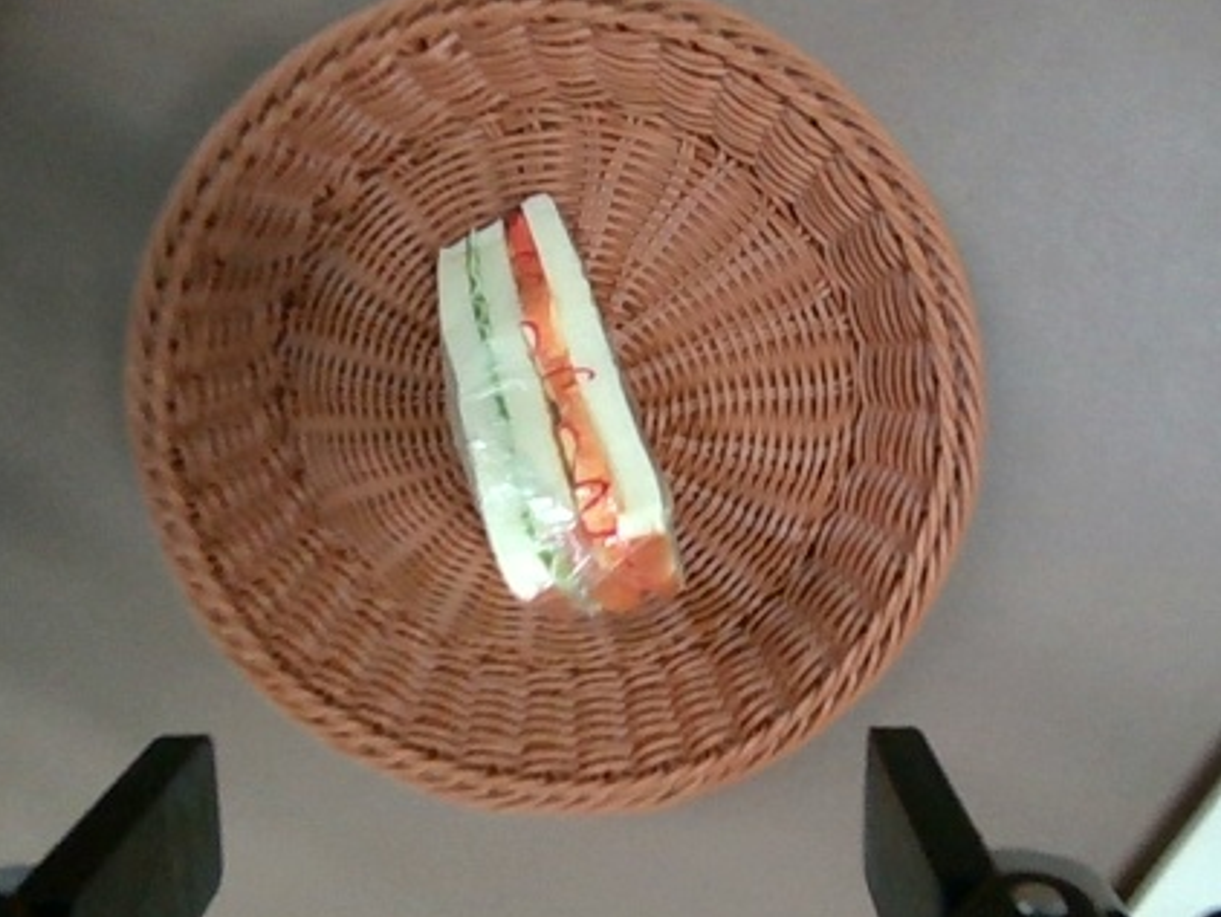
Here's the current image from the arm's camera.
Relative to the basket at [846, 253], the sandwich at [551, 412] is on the left in the image.
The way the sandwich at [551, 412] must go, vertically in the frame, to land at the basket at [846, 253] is up.
